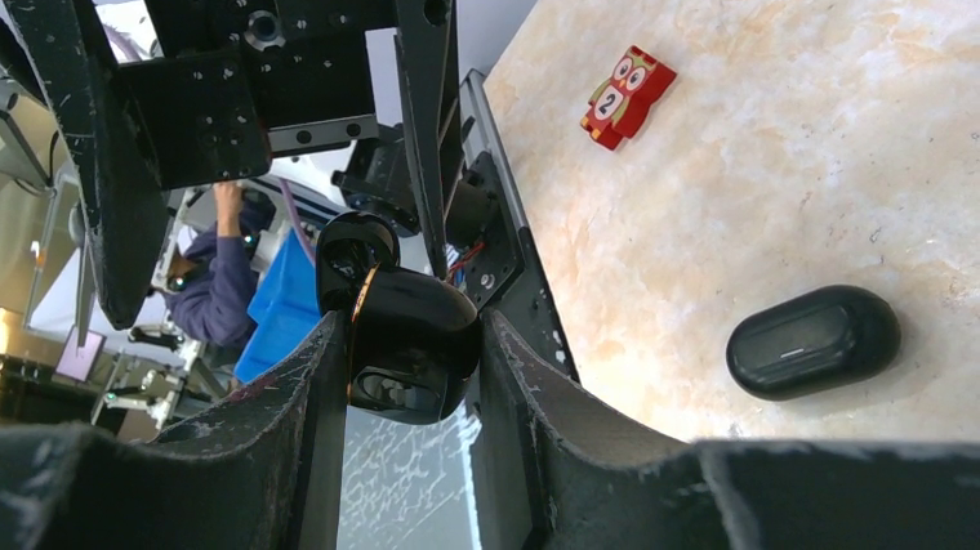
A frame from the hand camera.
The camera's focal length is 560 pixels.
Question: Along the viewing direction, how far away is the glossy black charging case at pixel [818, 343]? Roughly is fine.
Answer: Relative to the camera, the glossy black charging case at pixel [818, 343] sits at a depth of 22 centimetres.

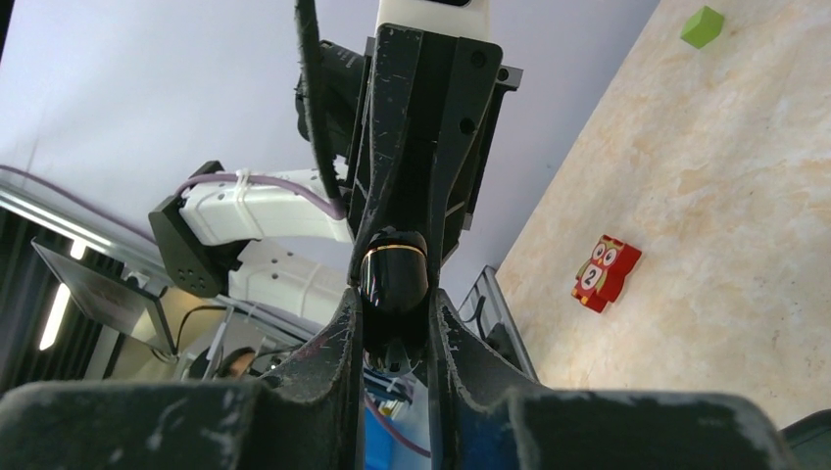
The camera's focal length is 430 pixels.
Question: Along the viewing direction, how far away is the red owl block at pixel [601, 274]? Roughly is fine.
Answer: Relative to the camera, the red owl block at pixel [601, 274] sits at a depth of 40 centimetres.

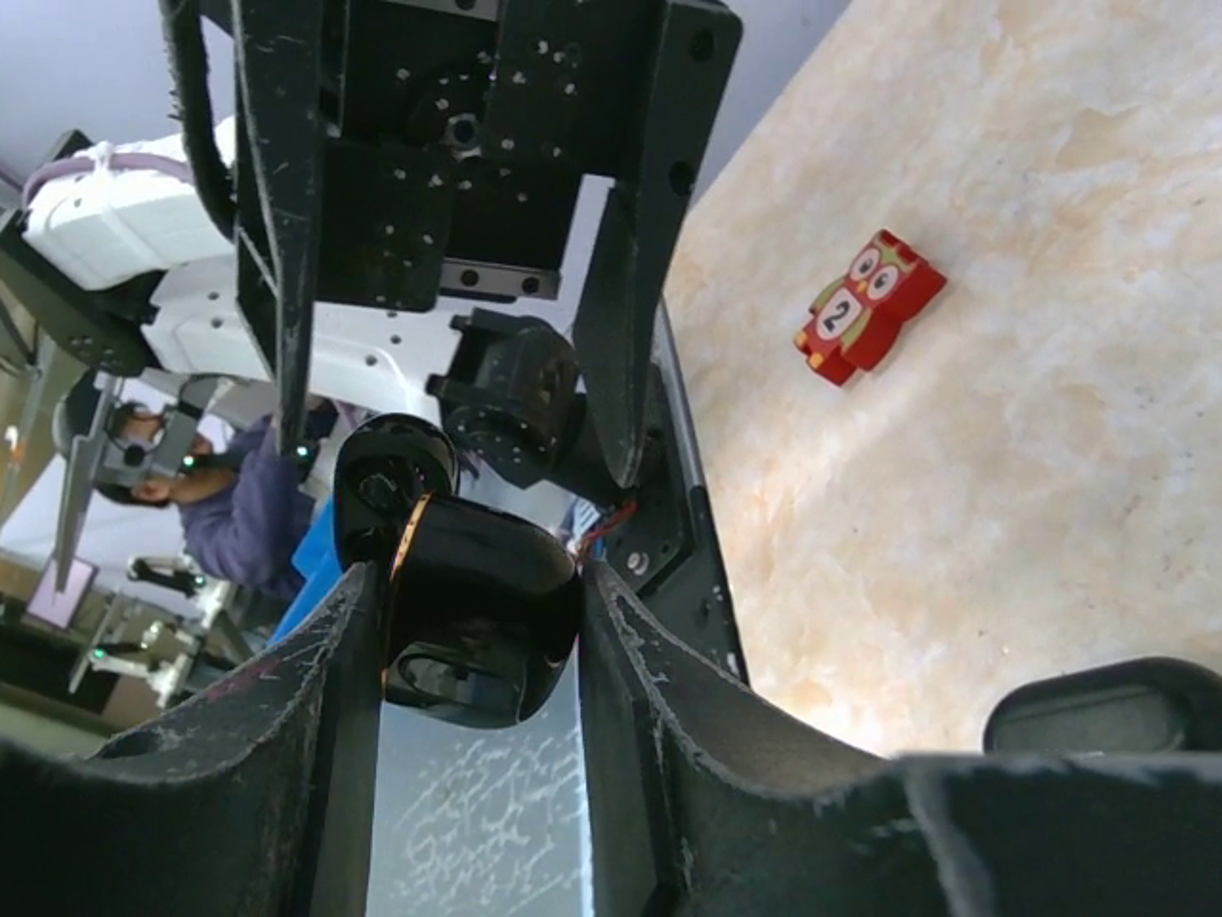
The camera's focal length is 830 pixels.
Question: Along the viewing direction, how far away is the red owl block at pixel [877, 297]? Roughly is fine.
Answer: Relative to the camera, the red owl block at pixel [877, 297] sits at a depth of 39 centimetres.

